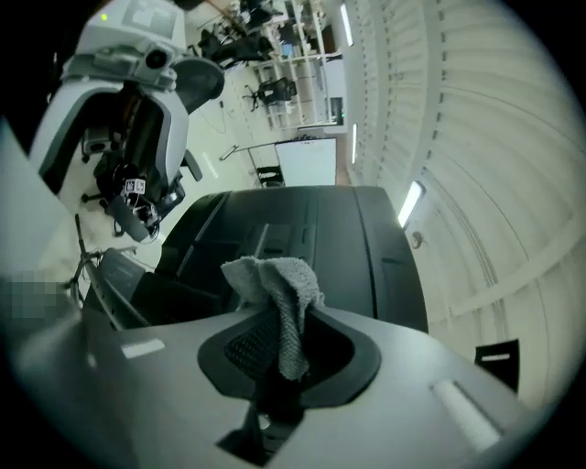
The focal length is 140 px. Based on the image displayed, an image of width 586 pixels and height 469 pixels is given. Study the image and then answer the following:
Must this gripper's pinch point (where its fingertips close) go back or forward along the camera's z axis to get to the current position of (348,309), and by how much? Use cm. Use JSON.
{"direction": "forward", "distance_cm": 9.5}

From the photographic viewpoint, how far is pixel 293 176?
7.203ft

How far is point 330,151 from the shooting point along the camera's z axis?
1775 millimetres

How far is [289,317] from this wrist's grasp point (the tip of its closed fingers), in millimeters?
20

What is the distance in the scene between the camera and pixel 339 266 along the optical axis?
0.829 ft

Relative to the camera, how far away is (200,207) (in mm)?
440

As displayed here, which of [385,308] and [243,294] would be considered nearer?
[243,294]

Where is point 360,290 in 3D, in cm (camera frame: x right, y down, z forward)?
(11.7, 10.1, 21.9)

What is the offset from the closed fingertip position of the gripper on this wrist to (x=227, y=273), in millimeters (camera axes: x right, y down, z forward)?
(-51, -18, 5)

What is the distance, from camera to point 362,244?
10.96 inches

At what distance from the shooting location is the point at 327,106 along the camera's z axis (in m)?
3.073

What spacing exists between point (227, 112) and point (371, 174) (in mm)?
3479

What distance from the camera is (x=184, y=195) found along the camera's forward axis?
845 mm

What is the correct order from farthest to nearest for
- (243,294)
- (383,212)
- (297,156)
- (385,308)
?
(297,156) > (383,212) > (385,308) > (243,294)

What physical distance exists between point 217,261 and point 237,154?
2.548 meters

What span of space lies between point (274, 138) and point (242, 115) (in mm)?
1705

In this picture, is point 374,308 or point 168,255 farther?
point 168,255

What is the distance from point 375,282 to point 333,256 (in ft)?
0.311

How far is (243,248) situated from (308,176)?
2199 mm

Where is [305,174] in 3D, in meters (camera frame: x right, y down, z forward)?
(0.190, -0.955, 2.133)

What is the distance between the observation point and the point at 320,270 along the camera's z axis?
0.823 ft

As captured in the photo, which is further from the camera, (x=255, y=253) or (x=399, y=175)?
(x=399, y=175)

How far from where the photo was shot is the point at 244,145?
7.929 feet

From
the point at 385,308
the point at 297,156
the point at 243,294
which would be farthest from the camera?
the point at 297,156

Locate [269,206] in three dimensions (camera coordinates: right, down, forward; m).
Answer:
(-0.072, -0.080, 0.405)

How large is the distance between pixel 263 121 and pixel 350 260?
169.85 inches

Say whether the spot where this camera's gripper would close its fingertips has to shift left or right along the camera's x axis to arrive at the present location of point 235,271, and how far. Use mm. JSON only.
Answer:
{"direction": "left", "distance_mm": 42}
